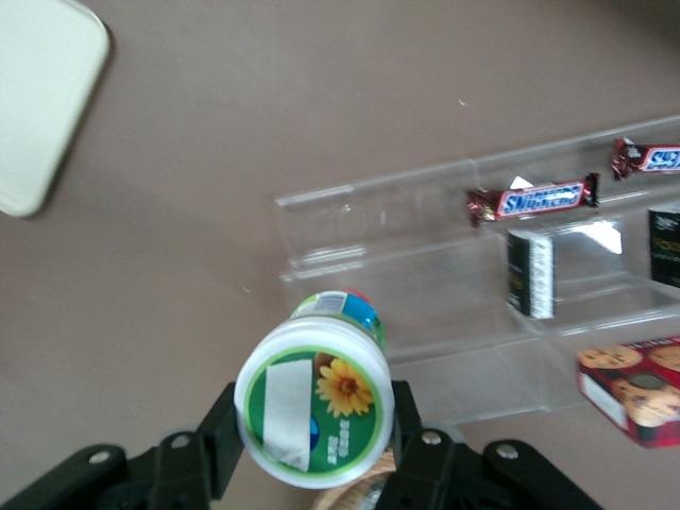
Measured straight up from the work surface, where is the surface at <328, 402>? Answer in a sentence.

Its height is 0.381 meters.

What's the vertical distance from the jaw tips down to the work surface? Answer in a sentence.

The drop is 0.360 meters.

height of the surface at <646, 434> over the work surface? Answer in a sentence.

Its height is 0.233 meters.

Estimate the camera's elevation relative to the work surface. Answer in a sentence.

The camera is at 0.505 meters.

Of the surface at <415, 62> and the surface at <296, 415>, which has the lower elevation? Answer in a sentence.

It's the surface at <415, 62>.

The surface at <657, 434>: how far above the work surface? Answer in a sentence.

It's 0.234 meters up.

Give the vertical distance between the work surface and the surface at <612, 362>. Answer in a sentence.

Its height is 0.180 meters.

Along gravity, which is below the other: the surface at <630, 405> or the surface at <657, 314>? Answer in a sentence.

The surface at <657, 314> is lower.

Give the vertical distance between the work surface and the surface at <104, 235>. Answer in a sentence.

Its height is 0.000 meters.

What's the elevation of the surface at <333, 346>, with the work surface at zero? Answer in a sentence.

Its height is 0.378 meters.

